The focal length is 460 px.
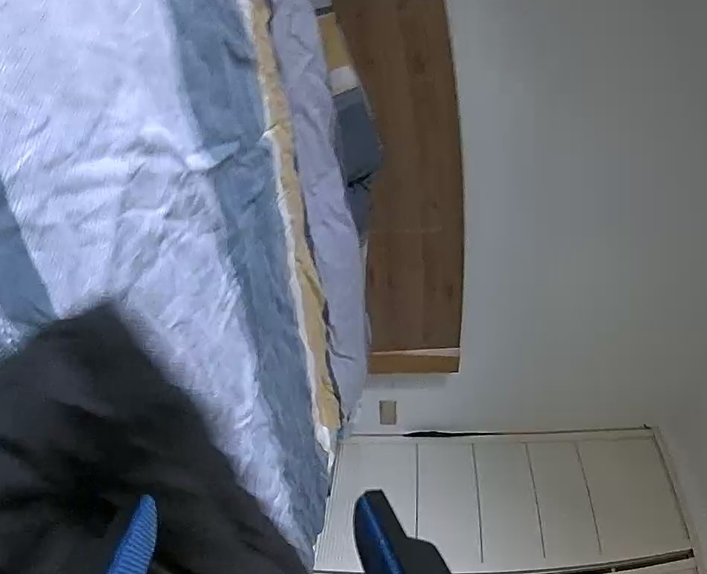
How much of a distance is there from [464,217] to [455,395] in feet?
3.285

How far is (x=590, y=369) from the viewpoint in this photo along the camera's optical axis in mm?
2198

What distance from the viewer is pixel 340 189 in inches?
53.21

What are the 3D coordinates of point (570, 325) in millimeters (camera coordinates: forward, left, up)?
(2066, -1073, -138)

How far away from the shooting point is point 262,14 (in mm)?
869

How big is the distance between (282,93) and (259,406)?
73.0cm

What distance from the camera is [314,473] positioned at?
3.999 feet

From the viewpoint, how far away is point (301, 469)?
1.071 metres

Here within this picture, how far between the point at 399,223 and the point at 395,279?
0.249m

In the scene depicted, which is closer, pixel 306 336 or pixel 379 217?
pixel 306 336

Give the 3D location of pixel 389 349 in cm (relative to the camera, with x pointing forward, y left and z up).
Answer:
(209.3, -16.8, -28.2)

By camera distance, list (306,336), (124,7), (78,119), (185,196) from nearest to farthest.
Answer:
(78,119)
(124,7)
(185,196)
(306,336)

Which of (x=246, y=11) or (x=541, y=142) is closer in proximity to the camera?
(x=246, y=11)

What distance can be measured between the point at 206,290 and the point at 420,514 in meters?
1.950

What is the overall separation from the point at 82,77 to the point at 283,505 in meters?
0.846

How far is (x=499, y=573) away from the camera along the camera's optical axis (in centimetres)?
173.3

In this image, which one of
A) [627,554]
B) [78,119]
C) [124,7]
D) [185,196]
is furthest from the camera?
[627,554]

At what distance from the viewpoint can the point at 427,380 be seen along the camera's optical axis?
90.08 inches

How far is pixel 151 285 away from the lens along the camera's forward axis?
1.342 ft

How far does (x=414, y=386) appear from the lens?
2305 millimetres

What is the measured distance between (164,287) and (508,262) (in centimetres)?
171.8

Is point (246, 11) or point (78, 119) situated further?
point (246, 11)

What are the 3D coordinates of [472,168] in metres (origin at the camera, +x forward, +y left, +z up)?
(1.713, -0.474, 0.469)
